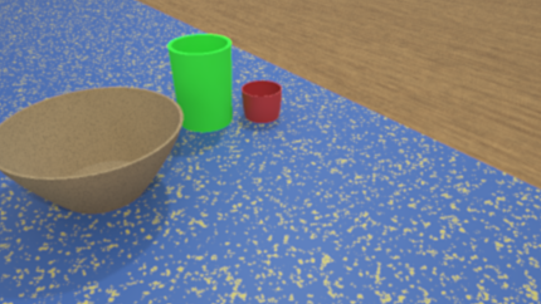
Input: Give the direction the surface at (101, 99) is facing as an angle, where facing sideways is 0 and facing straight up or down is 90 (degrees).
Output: 24
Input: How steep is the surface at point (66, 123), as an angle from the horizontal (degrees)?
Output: 59
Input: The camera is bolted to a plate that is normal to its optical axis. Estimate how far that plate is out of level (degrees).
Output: 57
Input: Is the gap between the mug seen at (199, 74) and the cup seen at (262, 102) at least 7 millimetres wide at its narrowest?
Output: Yep.
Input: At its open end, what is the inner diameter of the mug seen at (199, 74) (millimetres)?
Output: 64
